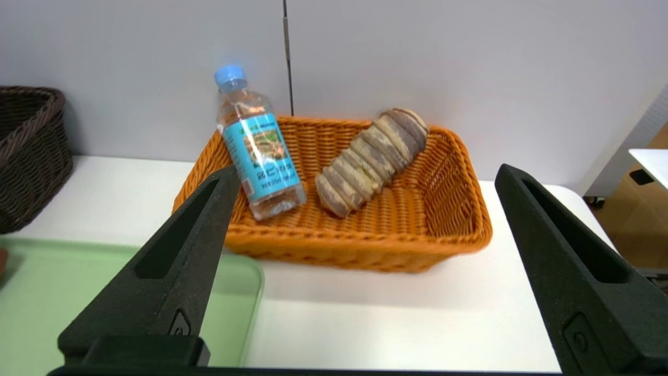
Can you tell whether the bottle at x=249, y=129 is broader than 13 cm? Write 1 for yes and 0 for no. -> 0
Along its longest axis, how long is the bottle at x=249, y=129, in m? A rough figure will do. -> I make the bottle at x=249, y=129 about 0.17 m.
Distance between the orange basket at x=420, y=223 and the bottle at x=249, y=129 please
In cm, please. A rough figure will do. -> Straight line: 22 cm.
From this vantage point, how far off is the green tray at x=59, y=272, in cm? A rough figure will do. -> Approximately 36 cm.
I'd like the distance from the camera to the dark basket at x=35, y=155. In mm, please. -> I'd estimate 393 mm.
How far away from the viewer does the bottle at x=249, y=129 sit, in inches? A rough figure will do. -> Around 14 in.
